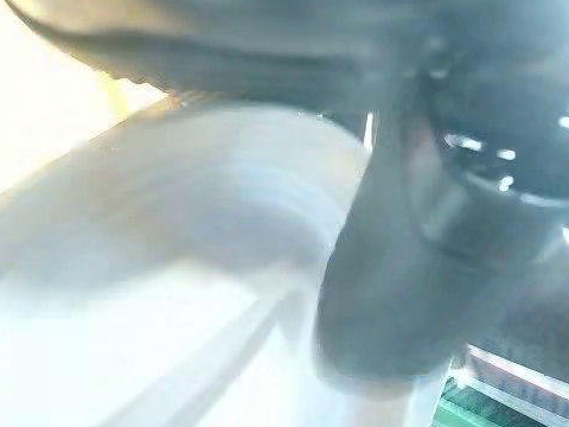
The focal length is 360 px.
Question: camera to the spot at <38, 169> distance pls
A. 187 mm
B. 97 mm
Answer: B

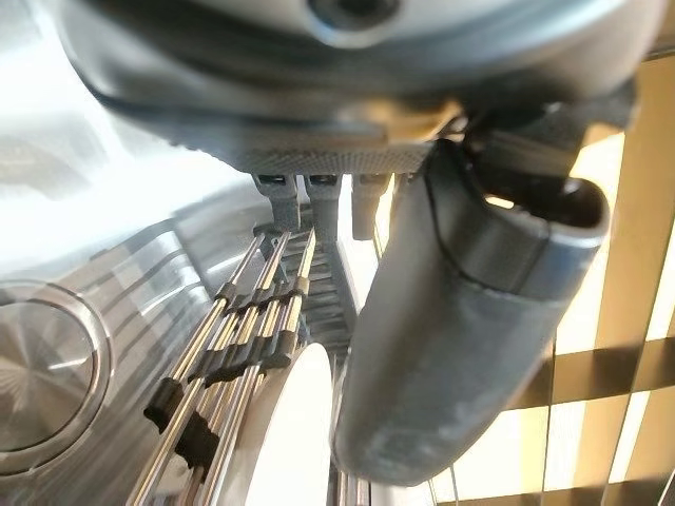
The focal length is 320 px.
Question: camera to the spot at <404, 234> distance pls
A. 101 mm
B. 162 mm
C. 63 mm
D. 39 mm
Answer: C

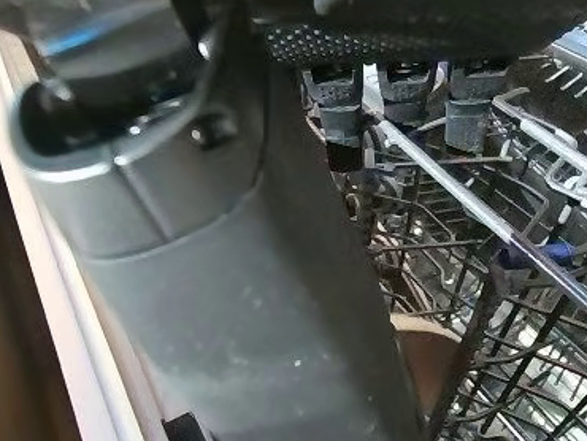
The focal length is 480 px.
Question: camera to the spot at <338, 297> distance pls
A. 36 mm
B. 75 mm
Answer: B

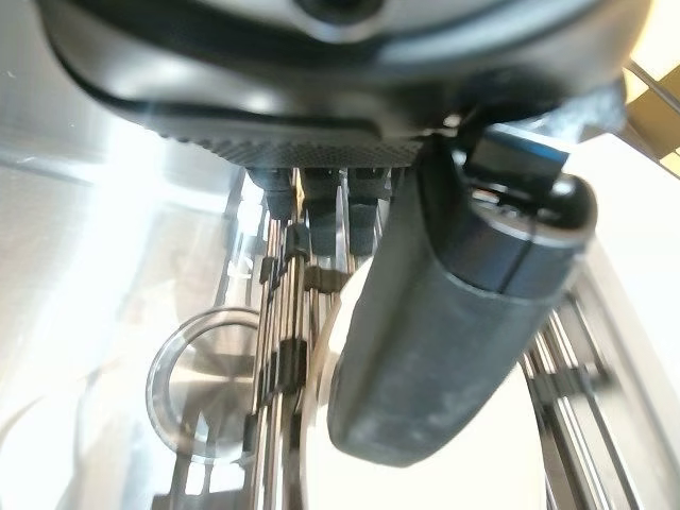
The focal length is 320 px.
Question: camera to the spot at <277, 258> distance pls
A. 149 mm
B. 1376 mm
C. 655 mm
D. 312 mm
Answer: A

